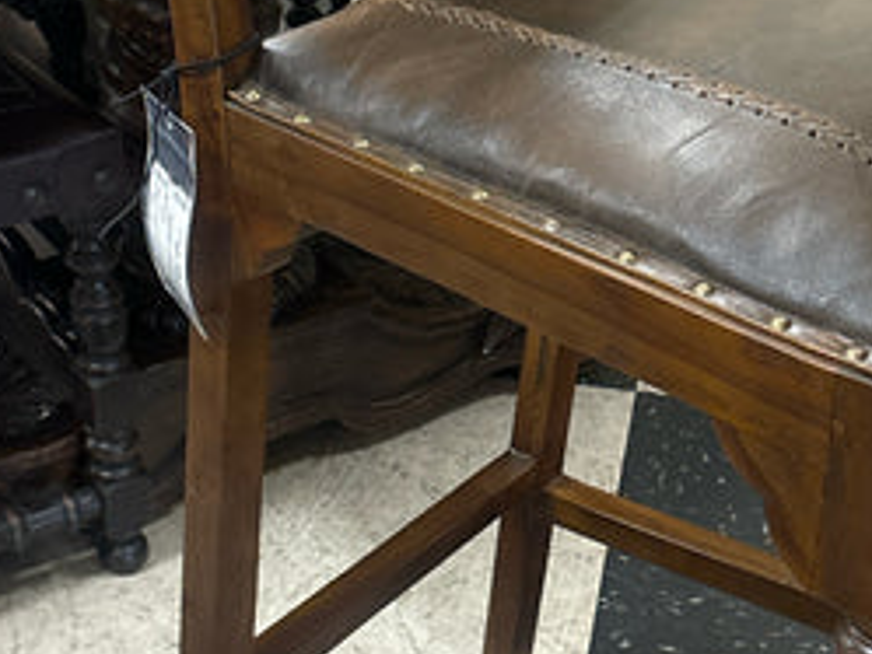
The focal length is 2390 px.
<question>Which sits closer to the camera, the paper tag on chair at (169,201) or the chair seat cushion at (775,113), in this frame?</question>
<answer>the chair seat cushion</answer>
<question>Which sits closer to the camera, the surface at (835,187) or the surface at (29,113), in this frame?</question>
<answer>the surface at (835,187)</answer>
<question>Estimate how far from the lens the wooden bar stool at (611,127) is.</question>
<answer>about 114.8 centimetres</answer>
